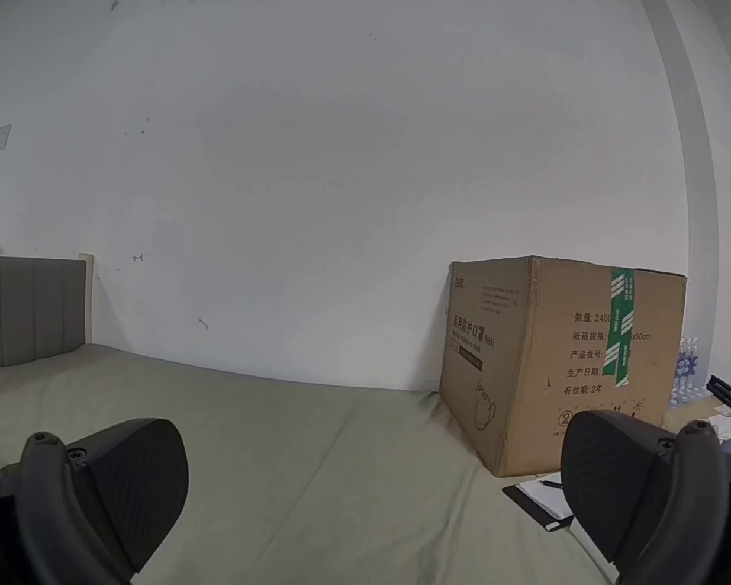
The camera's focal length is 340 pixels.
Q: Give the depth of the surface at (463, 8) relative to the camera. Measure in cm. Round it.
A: 116 centimetres.
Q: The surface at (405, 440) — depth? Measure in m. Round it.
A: 0.82 metres.
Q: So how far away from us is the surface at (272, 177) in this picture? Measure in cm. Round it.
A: 119 centimetres.
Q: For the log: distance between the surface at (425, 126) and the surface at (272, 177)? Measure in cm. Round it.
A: 63 centimetres.
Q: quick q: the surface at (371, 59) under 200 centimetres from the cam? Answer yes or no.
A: Yes.
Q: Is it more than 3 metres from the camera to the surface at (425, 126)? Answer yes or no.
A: No.
